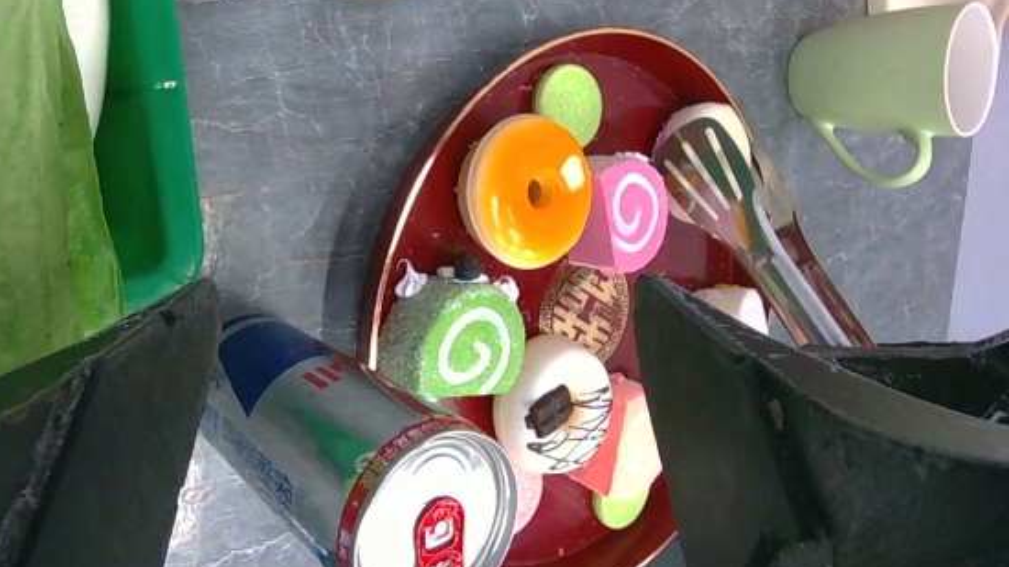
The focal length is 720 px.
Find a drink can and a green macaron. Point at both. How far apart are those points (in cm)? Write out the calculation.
Drink can: pixel (399, 494), depth ≈ 17.2 cm
Green macaron: pixel (565, 96), depth ≈ 36.0 cm
Offset across the image ≈ 14.3 cm
Depth offset = 36.0 − 17.2 = 18.8 cm
Straight-line distance = √(offset across the image² + depth offset²) = √(14.3² + 18.8²) = 23.6 cm
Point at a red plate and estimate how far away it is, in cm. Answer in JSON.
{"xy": [565, 558], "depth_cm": 40.1}
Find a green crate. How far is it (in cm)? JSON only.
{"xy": [142, 140], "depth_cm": 20.4}
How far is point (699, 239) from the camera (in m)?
0.451
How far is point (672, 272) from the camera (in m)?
0.438
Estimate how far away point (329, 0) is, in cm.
29.4
